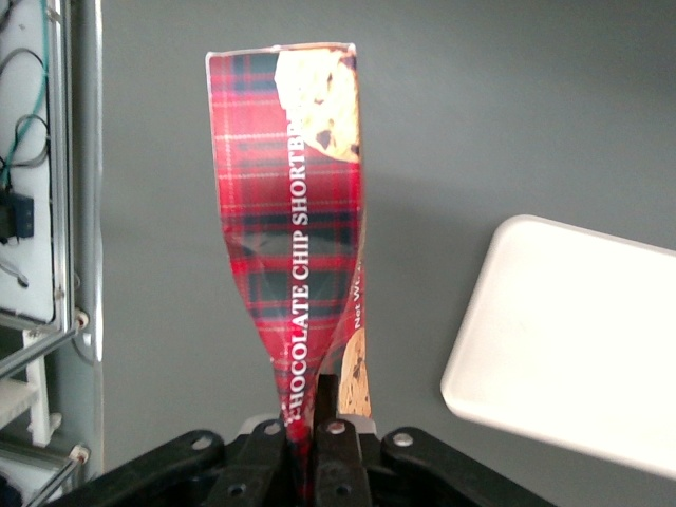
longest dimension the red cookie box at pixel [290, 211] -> 107 mm
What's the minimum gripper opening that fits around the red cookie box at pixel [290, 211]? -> 36 mm
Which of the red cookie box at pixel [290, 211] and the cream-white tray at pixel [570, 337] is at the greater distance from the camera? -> The cream-white tray
